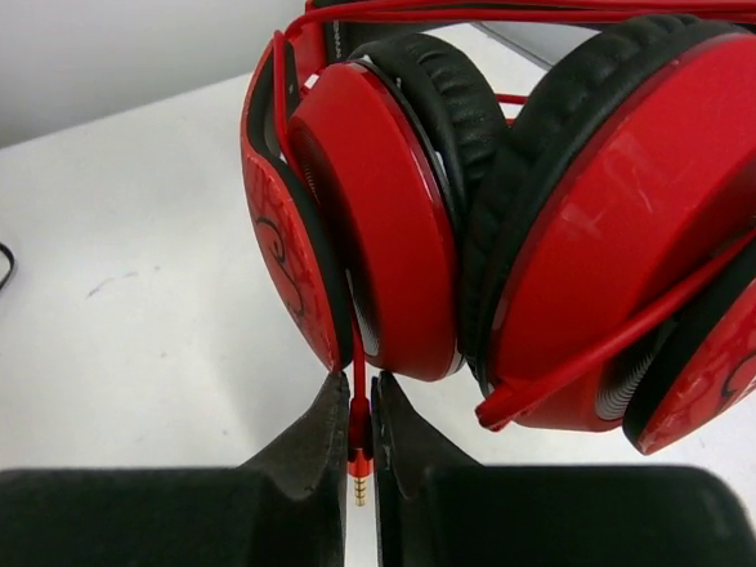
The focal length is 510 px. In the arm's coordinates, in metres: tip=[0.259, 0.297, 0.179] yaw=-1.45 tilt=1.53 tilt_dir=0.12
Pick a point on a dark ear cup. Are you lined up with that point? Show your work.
Dark ear cup: pixel (595, 79)
Spot straight below the gripper: (361, 384)
Gap right in the image ~ 0.045 m
Gap up in the image ~ 0.015 m
Image right, in the arm's axes = (cos(yaw), sin(yaw)) = (cos(-1.45), sin(-1.45)) = (0.121, -0.993)
Image up, in the arm's axes = (-sin(yaw), cos(yaw)) = (0.993, 0.121)
Move = gap right * image right + gap up * image up = 0.045 * (0.121, -0.993) + 0.015 * (0.993, 0.121) = (0.020, -0.043) m
Target = tip + move = (0.259, 0.297) + (0.020, -0.043) = (0.279, 0.254) m
Length of the move = sqrt(0.020**2 + (-0.043)**2) = 0.047 m
Lined up (within 0.02 m)? 0.047 >= 0.02, so no
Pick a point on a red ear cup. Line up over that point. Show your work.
Red ear cup: pixel (715, 358)
Spot straight below the gripper: (361, 384)
Gap right in the image ~ 0.070 m
Gap up in the image ~ -0.025 m, ignoring height (the point only appears above the landing spot because of the viewpoint)
Image right, in the arm's axes = (cos(yaw), sin(yaw)) = (cos(-1.45), sin(-1.45)) = (0.121, -0.993)
Image up, in the arm's axes = (-sin(yaw), cos(yaw)) = (0.993, 0.121)
Move = gap right * image right + gap up * image up = 0.070 * (0.121, -0.993) + (-0.025) * (0.993, 0.121) = (-0.016, -0.073) m
Target = tip + move = (0.259, 0.297) + (-0.016, -0.073) = (0.243, 0.224) m
Length of the move = sqrt((-0.016)**2 + (-0.073)**2) = 0.075 m
Lined up before moving (within 0.02 m)? 0.075 >= 0.02, so no
